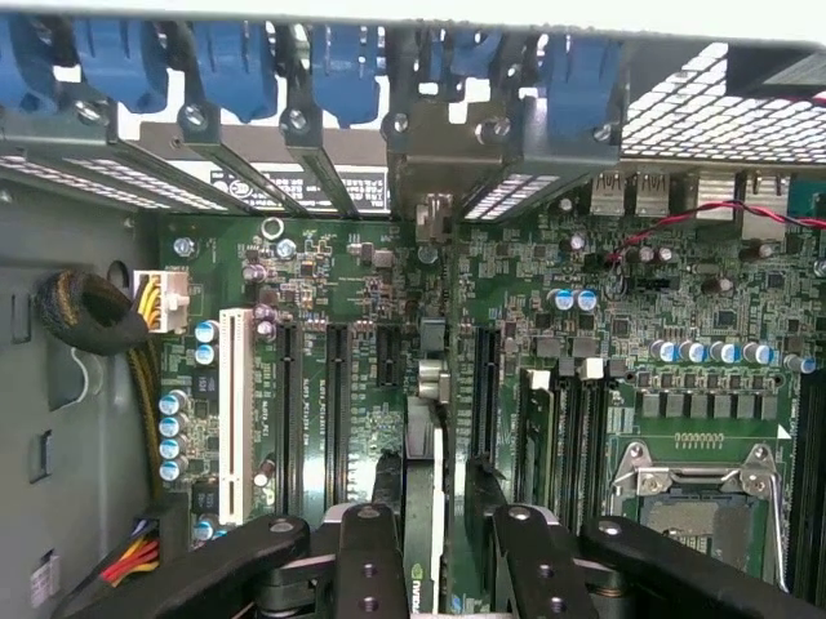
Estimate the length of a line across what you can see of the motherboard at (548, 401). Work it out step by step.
Actual span ≈ 26.7 cm
Edges: (177, 421), (801, 389)
Span in pixels = sqrt((801 - 177)^2 + (421 - 389)^2) = 625 px
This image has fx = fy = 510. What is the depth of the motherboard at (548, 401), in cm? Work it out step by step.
Depth = focal length * actual span / span in pixels = 510 * 26.7 / 625 = 21.8 cm
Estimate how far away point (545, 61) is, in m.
0.091
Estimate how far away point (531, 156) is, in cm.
10.3
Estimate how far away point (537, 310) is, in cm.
21.4
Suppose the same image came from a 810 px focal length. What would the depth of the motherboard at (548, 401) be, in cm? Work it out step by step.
Depth = focal length * actual span / span in pixels = 810 * 26.7 / 625 = 34.6 cm
